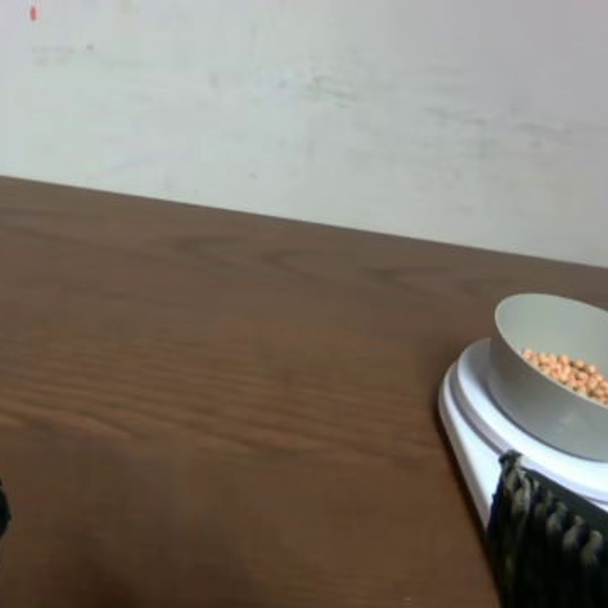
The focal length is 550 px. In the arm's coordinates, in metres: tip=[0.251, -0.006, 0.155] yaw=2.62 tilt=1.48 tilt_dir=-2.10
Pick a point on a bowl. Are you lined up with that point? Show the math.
Bowl: at (586, 421)
Where the gripper would land if lowered vertically: below the picture
Gap right in the picture ≈ 0.194 m
Gap up in the picture ≈ 0.151 m
Picture right, in the arm's axes = (cos(yaw), sin(yaw)) = (cos(2.62), sin(2.62)) = (-0.867, 0.498)
Picture up, in the arm's axes = (-sin(yaw), cos(yaw)) = (-0.498, -0.867)
Move = gap right · picture right + gap up · picture up = 0.194 · (-0.867, 0.498) + 0.151 · (-0.498, -0.867) = (-0.243, -0.034) m
Target = tip + move = (0.251, -0.006) + (-0.243, -0.034) = (0.008, -0.040) m
Distance to move = √((-0.243)² + (-0.034)²) = 0.245 m
Lined up (within 0.02 m)? 0.245 ≥ 0.02, so no
